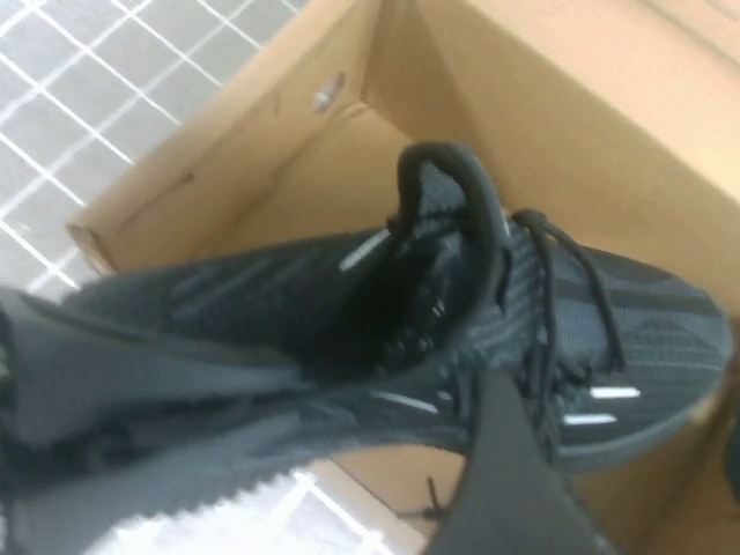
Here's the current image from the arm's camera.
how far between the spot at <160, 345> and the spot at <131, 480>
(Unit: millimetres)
27 mm.
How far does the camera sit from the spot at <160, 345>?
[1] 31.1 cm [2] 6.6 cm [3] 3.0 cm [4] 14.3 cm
[4] 14.3 cm
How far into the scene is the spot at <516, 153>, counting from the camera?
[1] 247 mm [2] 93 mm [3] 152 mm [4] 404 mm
[4] 404 mm
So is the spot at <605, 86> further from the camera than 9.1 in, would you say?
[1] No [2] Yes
[2] Yes
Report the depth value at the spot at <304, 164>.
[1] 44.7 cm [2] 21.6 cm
[1] 44.7 cm
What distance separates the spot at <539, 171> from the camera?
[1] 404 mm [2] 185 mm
[1] 404 mm
